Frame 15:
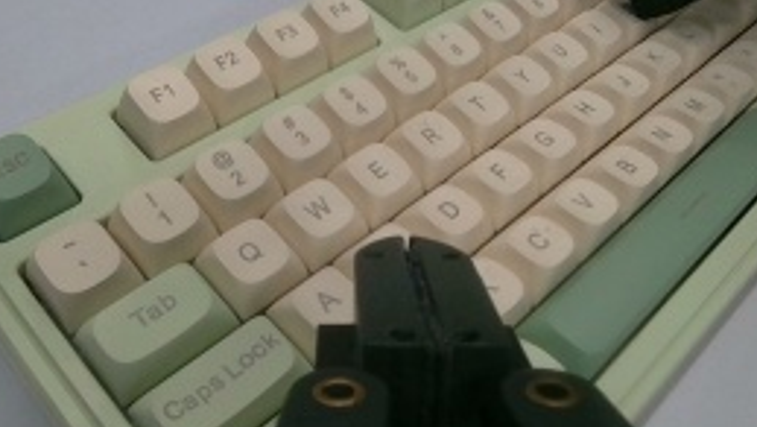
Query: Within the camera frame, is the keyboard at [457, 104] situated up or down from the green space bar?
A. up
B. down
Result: A.
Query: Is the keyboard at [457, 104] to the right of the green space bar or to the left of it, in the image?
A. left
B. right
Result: A.
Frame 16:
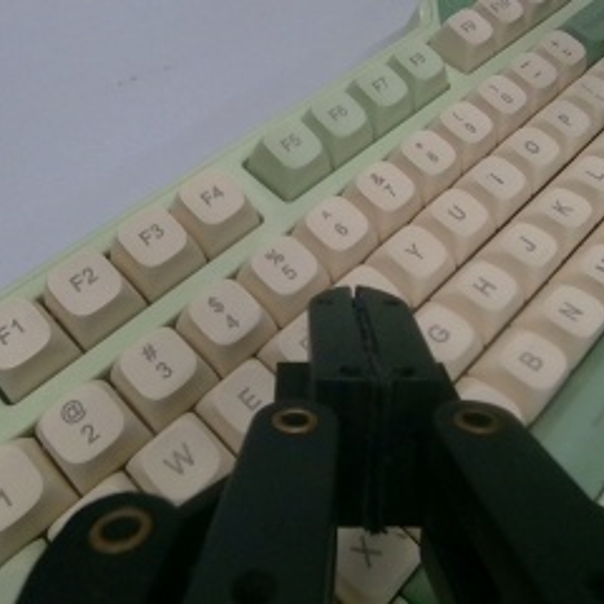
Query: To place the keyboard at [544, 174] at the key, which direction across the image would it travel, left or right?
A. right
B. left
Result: B.
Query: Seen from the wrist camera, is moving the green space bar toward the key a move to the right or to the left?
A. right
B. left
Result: B.
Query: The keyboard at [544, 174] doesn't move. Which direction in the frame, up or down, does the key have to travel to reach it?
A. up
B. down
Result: A.
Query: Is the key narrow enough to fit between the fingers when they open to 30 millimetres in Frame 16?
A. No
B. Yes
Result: B.
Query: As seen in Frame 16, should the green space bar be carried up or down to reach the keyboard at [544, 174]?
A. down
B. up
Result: B.
